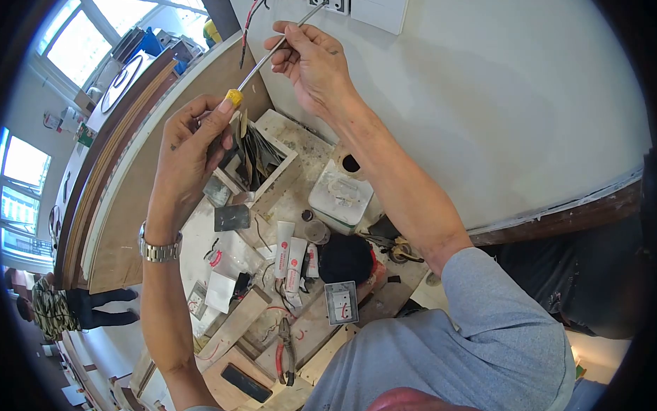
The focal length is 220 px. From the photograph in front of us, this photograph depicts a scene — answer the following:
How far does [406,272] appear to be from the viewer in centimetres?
59.0

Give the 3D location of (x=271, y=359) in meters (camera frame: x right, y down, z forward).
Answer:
(-0.170, 0.456, 0.503)

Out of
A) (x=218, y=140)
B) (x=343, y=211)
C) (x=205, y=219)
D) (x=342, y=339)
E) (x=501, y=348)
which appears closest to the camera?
(x=501, y=348)

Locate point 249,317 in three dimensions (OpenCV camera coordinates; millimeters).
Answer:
(-231, 325, 538)

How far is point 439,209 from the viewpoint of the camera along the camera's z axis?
0.274m

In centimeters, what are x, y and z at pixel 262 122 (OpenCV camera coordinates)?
(-24.1, -30.3, 72.9)

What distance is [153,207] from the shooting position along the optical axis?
176 millimetres

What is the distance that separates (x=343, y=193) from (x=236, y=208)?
38.9 cm

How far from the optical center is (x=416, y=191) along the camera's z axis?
10.62 inches

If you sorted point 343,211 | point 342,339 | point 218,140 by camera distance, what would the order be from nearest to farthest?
point 218,140 < point 343,211 < point 342,339

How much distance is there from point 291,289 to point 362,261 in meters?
0.215

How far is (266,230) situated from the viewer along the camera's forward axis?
646 millimetres

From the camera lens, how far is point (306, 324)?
53.1 cm

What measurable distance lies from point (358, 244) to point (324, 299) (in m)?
0.175

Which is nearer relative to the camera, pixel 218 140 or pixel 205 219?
pixel 218 140

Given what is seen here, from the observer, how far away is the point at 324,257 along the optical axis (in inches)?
23.45

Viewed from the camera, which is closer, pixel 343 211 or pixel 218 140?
pixel 218 140

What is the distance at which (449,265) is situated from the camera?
9.76 inches

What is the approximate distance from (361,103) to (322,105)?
4.6cm

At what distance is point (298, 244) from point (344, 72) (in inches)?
19.11

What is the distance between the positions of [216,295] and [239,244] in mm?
174

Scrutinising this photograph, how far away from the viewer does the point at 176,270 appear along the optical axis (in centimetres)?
21.9

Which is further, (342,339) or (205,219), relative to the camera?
(205,219)
